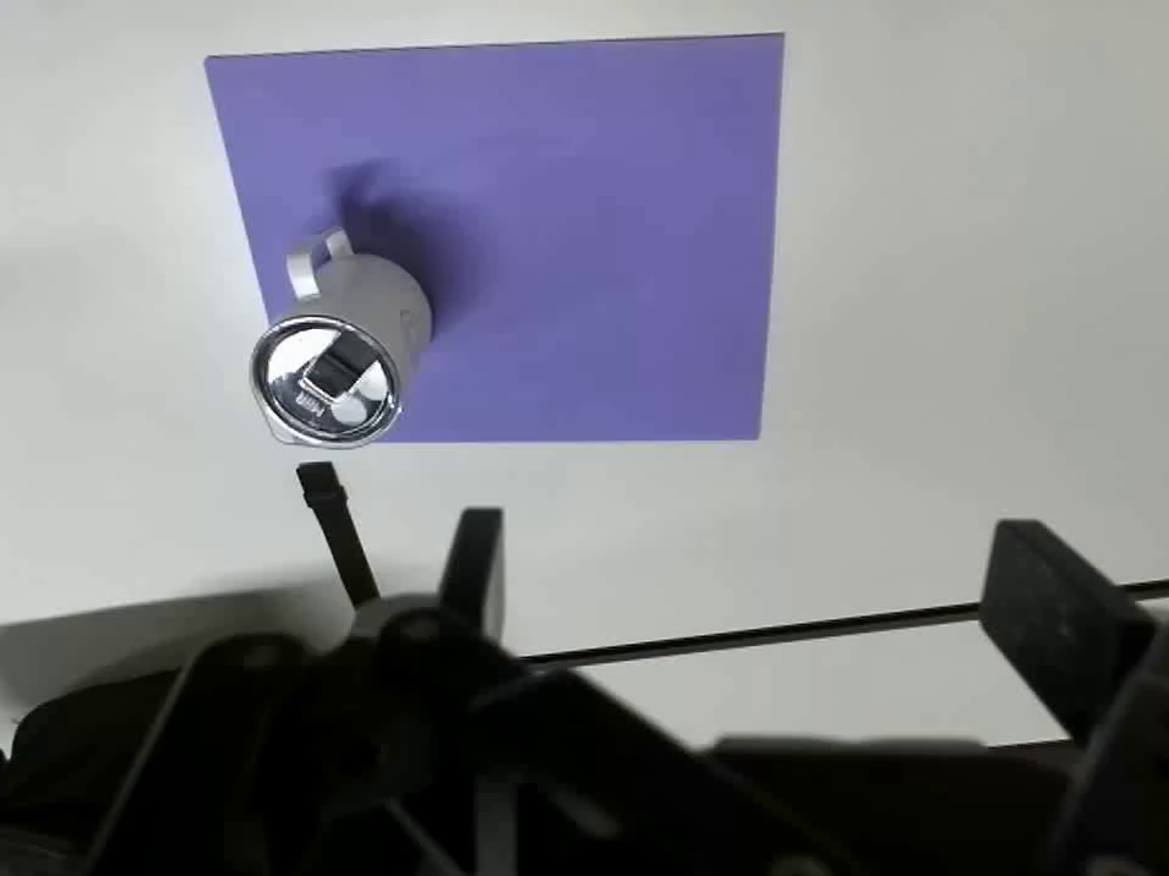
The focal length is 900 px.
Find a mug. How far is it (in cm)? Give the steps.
Location: (334, 359)
Edge pixels: (304, 444), (374, 255)
Span in the image = sqrt((374 - 304)^2 + (444 - 255)^2) = 202 px
True span: about 12.4 cm
Depth = focal length * true span / span in the image = 900 * 12.4 / 202 = 55.2 cm
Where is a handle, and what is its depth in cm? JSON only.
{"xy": [328, 246], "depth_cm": 53.3}
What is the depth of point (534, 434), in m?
0.638
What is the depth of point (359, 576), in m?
0.721
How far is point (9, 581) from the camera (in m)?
0.743
